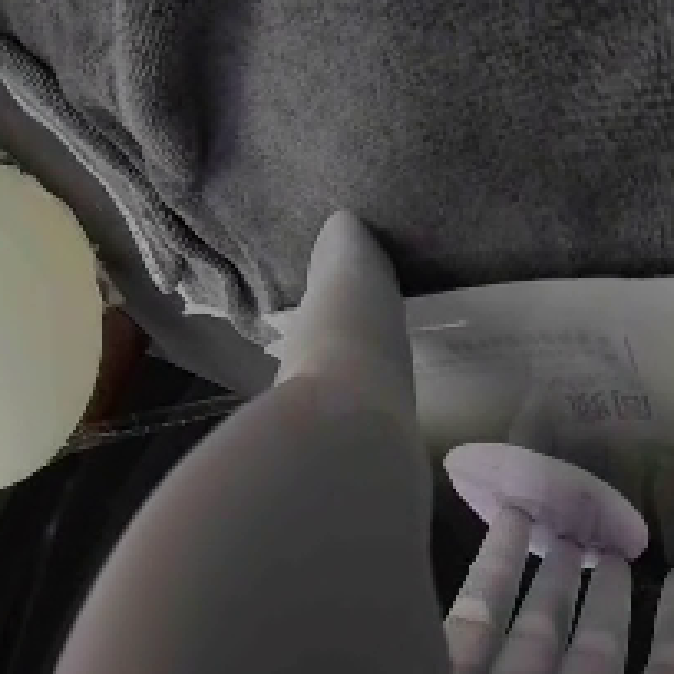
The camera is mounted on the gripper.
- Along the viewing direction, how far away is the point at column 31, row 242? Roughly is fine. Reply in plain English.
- It's 0.23 meters away.
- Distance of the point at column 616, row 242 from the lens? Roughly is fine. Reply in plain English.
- It's 0.08 meters away.
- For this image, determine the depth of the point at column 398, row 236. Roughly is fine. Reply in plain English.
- Approximately 0.12 meters.
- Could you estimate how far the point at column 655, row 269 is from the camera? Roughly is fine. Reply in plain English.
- Around 0.07 meters.
